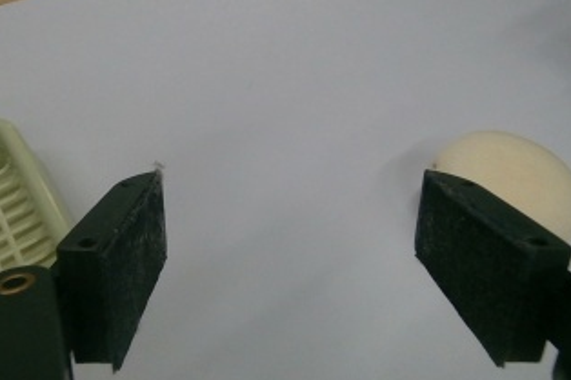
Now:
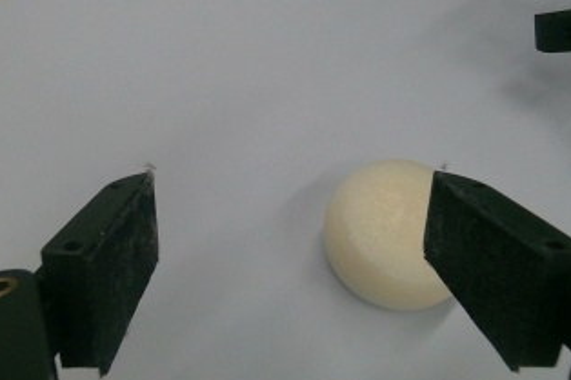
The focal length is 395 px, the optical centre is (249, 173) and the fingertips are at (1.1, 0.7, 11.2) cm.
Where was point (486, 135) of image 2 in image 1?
[568, 123]
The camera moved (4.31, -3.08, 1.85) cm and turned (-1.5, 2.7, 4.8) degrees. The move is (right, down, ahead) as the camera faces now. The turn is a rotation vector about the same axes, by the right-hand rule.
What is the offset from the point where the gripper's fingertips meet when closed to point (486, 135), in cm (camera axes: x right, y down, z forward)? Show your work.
In image 1: (568, 123)
Lens distortion: small
Corrected for the turn = (568, 123) rotated by (1.5, -2.7, -4.8) degrees = (534, 89)
Disparity in x = 534 − 486 = 48 px
Pixels from centre = 534 − 249 = 285 px
Depth = (focal length × move right − pixels from centre × move ahead) ÷ disparity = (395 × 4.31 − 285 × 1.85) ÷ 48 = (1702.45 − 527.25) ÷ 48 = 1175.2 ÷ 48 = 24.5 cm
Right of the camera ≈ 14.9 cm
Down from the camera ≈ -2.4 cm
Offset = (right, down, depth) − fingertips = (14.9, -2.4, 24.5) − (1.1, 0.7, 11.2) = (13.8, -3.1, 13.3) cm
Between the fingers? no
